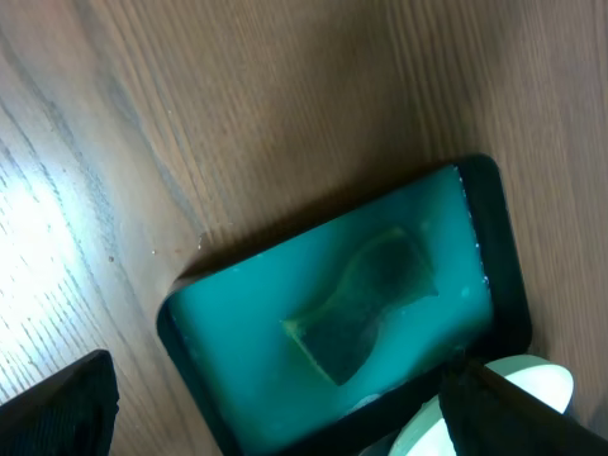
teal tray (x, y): <238, 355>
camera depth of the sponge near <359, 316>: 31 centimetres
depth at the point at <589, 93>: 38 centimetres
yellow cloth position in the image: Not in frame
